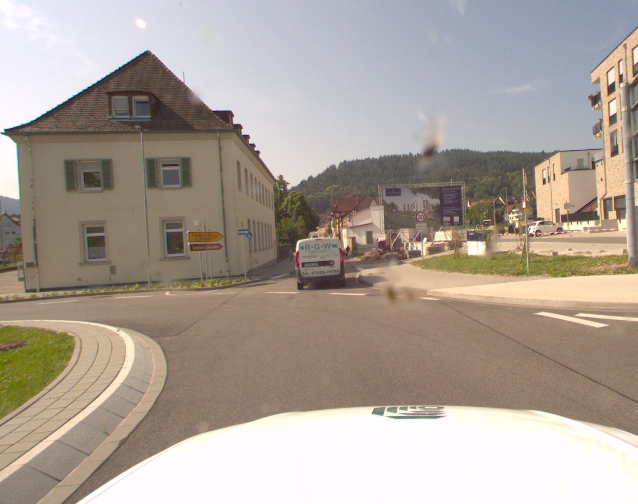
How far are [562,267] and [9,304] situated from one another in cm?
2160

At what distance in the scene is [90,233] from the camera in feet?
91.9

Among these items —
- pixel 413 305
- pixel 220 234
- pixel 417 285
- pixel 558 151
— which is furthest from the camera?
pixel 558 151

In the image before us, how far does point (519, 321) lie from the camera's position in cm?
726

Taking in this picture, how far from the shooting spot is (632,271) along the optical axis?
11.2 meters

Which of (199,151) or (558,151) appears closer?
(199,151)

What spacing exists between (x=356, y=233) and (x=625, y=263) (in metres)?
59.8

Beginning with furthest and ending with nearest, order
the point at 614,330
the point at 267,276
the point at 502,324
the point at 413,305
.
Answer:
1. the point at 267,276
2. the point at 413,305
3. the point at 502,324
4. the point at 614,330

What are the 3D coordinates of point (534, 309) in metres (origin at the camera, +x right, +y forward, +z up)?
(4.29, 8.23, -1.13)

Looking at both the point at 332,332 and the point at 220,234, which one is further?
the point at 220,234

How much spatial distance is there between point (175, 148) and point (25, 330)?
62.9 feet

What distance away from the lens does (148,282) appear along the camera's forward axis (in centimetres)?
2416

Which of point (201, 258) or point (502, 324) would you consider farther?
point (201, 258)

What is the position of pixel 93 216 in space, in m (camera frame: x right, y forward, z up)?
(-12.26, 27.75, 2.02)

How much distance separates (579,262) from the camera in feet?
44.2

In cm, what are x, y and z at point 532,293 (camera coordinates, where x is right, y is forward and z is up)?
(480, 926, -93)

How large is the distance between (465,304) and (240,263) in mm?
20488

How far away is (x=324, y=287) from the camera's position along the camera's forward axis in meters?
16.2

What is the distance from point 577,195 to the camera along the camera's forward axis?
52.9 meters

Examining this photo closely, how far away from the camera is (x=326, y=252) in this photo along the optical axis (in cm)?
1577

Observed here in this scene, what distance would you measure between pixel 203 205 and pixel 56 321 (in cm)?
1760

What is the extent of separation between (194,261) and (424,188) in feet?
54.5

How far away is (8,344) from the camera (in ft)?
28.3
